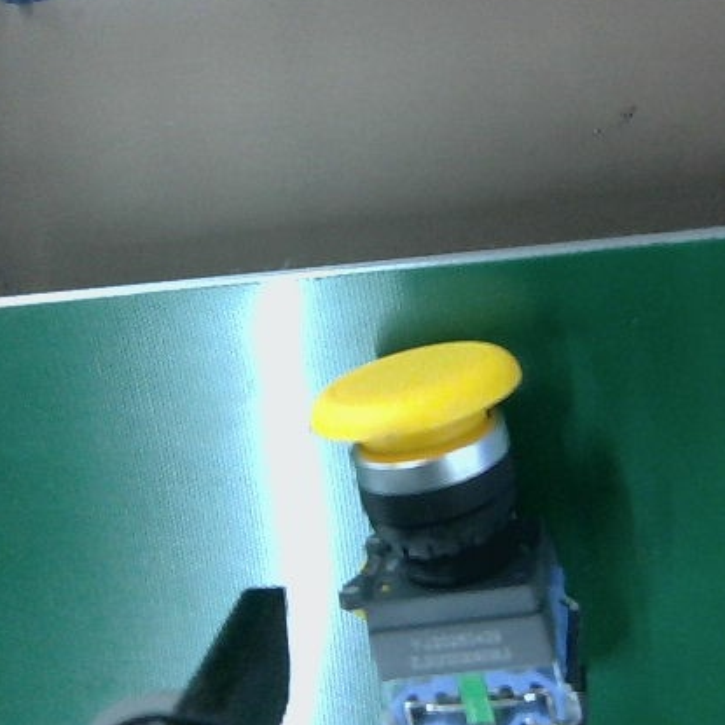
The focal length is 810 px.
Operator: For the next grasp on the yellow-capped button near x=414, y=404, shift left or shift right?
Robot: left
